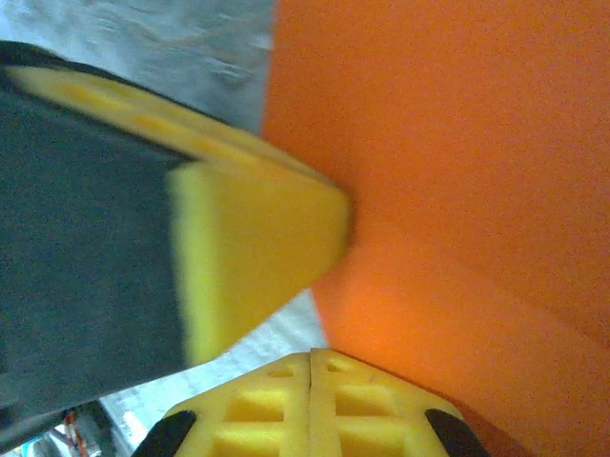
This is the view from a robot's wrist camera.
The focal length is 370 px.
Q: Could you estimate how far the point at (457, 269) is from the camera? A rough figure will do.
A: 7 cm.
Q: Is the point at (395, 397) less than 20 cm out from the lens? Yes or no?
A: Yes.
Q: Looking at this photo, what's the depth of the point at (457, 156)? A rough figure will do.
A: 6 cm.
Q: Say the depth of the point at (398, 228). A rough figure will do.
A: 7 cm.
Q: I need to know which of the point at (404, 30) and the point at (91, 56) is farther from the camera.
A: The point at (91, 56).
Q: Please tell me the depth of the point at (279, 226) as seen from the camera. A rough figure will do.
A: 6 cm.
Q: I'd like to know the distance between the point at (91, 56) and the point at (457, 269). A rough figure will do.
A: 17 cm.
